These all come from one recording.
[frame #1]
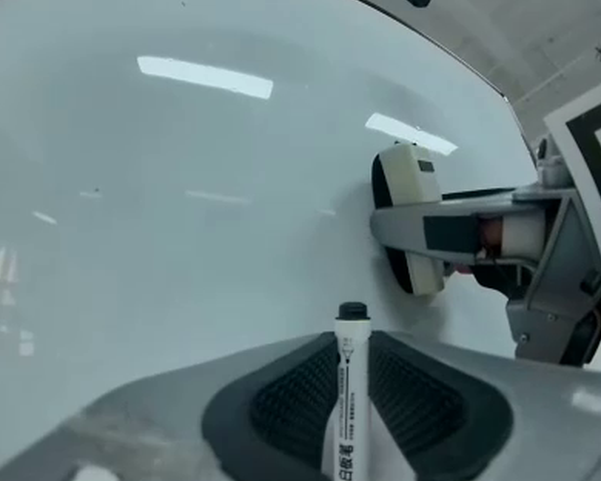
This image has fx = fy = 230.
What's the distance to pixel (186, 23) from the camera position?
Around 0.170 metres.
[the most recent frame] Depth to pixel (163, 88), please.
Around 0.155 metres.
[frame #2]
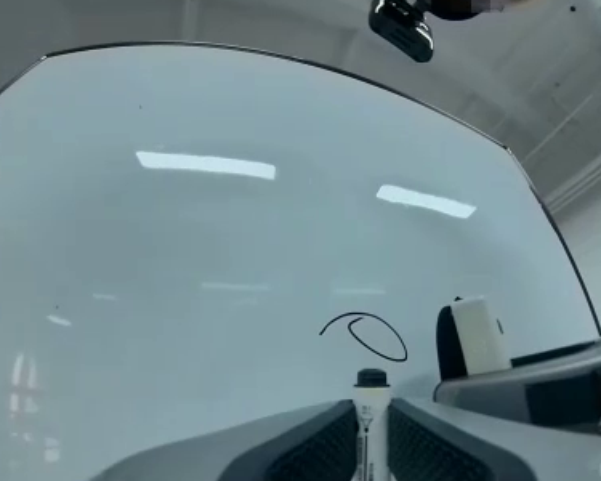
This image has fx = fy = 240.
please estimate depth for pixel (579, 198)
Around 1.609 metres.
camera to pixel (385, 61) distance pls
Around 1.852 metres.
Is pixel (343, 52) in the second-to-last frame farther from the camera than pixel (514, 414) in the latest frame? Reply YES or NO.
YES.
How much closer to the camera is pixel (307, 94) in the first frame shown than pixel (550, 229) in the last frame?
0.150 metres.
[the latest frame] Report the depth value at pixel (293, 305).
Around 0.176 metres.
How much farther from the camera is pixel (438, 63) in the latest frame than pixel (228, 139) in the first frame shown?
1.489 metres.
